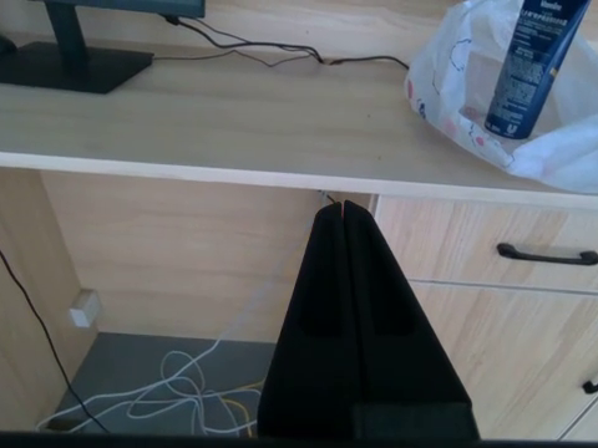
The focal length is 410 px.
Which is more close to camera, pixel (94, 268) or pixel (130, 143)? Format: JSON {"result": "pixel (130, 143)"}
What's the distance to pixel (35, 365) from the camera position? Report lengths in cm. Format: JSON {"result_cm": 108.4}
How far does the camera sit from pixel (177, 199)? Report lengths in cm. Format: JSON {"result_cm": 105.7}
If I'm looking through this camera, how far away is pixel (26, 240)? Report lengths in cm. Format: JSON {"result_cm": 101.1}
